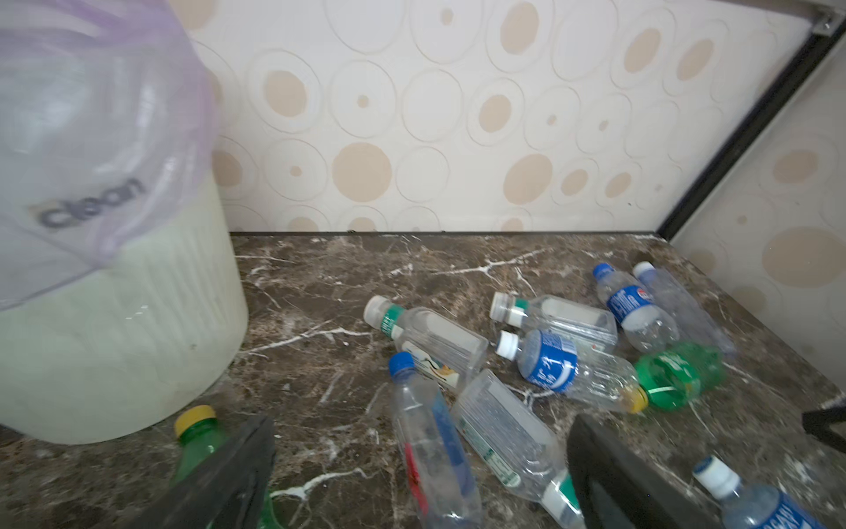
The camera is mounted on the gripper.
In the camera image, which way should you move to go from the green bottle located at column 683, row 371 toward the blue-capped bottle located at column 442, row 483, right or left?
left
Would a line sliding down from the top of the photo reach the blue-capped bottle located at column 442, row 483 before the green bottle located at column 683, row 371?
no
